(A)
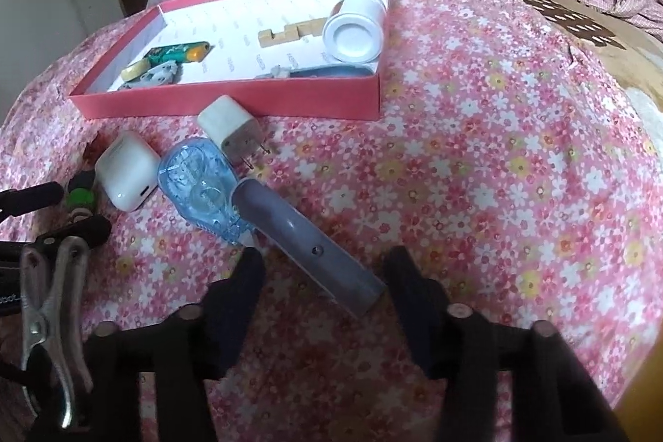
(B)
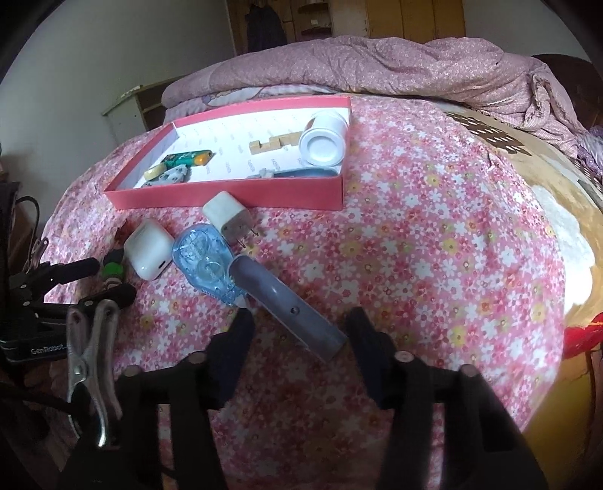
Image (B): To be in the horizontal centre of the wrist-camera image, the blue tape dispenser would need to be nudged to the right.
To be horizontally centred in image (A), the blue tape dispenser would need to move right.
